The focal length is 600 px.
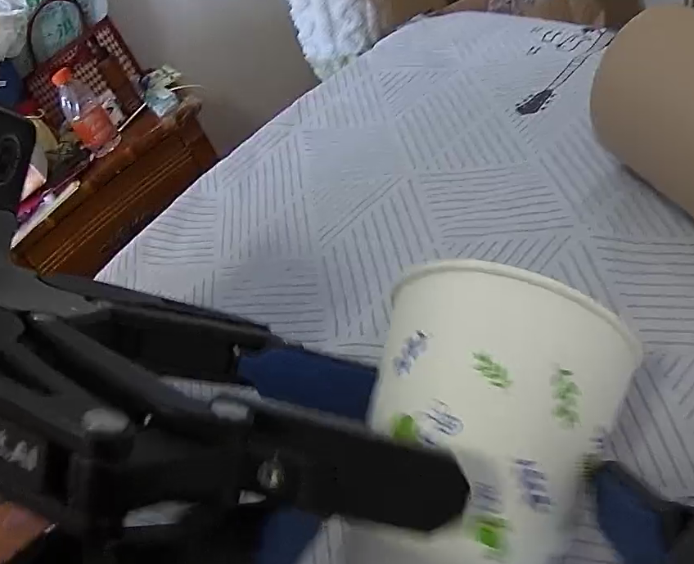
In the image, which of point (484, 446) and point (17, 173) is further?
point (17, 173)

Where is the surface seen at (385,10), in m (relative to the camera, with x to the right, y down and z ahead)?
(0.048, -0.437, 0.909)

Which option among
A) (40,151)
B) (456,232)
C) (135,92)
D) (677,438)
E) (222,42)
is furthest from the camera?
(222,42)

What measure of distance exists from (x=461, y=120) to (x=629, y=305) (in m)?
0.152

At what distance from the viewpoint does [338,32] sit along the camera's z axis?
34.54 inches

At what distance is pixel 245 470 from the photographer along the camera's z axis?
95mm

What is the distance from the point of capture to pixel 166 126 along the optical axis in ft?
3.222

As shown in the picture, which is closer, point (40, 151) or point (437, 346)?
point (437, 346)

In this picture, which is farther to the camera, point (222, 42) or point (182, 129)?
point (222, 42)

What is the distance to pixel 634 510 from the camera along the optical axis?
94 mm

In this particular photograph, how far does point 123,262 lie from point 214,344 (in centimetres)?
19.6

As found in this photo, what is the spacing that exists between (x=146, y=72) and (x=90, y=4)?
0.216 metres

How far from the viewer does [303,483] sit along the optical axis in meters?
0.097

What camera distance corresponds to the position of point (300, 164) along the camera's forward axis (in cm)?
34.1

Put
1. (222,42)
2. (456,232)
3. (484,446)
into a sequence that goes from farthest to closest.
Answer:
1. (222,42)
2. (456,232)
3. (484,446)

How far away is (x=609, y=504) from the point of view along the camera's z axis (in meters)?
0.103

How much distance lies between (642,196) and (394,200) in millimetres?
114

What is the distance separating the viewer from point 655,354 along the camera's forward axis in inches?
7.13

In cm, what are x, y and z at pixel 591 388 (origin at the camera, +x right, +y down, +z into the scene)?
(5.2, 2.3, 12.1)

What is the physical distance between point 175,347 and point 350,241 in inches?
4.83

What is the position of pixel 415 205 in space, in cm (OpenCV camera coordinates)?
(3.1, -3.6, 27.8)

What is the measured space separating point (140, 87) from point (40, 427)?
1.124m

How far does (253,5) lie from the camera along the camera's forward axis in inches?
52.15
